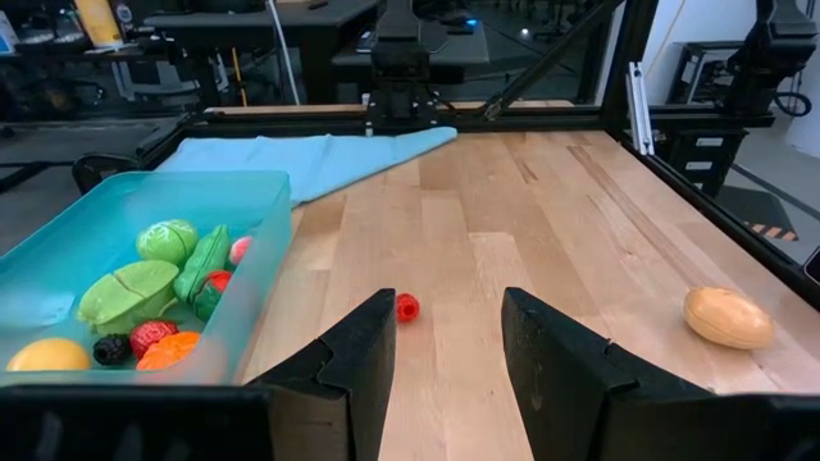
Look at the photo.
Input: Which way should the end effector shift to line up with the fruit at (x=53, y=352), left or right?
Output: left
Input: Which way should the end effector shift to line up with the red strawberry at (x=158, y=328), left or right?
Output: left
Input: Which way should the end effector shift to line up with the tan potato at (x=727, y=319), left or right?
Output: right
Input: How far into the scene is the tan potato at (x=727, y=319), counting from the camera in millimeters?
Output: 304 millimetres
